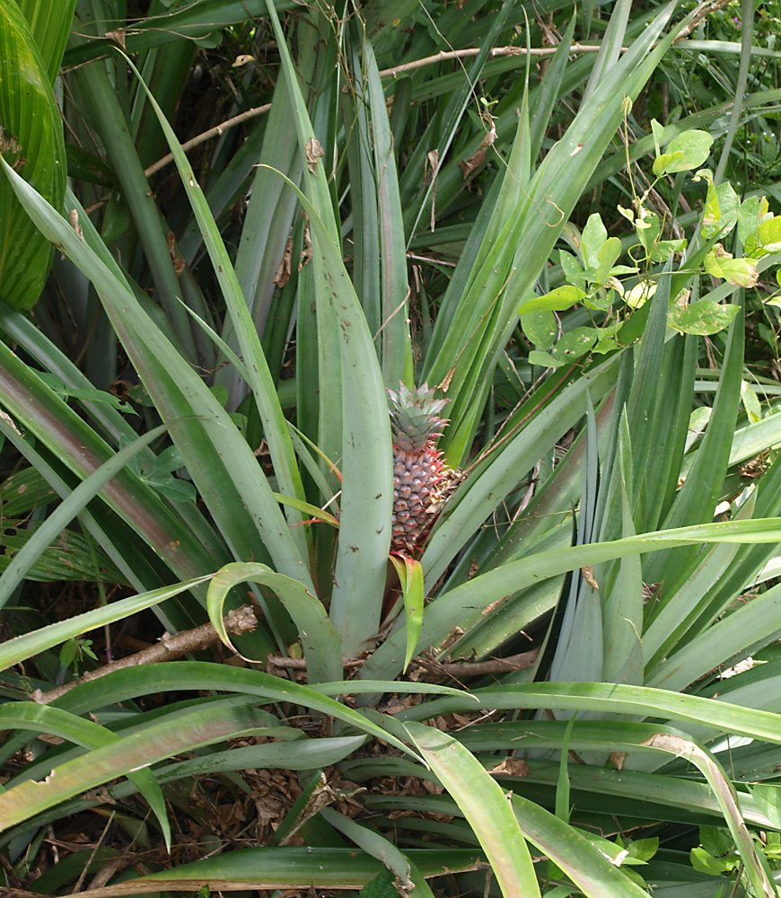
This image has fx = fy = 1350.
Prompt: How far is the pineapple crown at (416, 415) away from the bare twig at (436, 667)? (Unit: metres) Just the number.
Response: 0.31

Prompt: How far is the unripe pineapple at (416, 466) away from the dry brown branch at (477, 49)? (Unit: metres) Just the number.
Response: 0.95

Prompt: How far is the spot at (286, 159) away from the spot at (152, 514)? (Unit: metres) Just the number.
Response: 0.68

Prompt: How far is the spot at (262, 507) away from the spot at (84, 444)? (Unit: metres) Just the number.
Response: 0.23

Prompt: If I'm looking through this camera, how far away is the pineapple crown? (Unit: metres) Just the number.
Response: 1.52

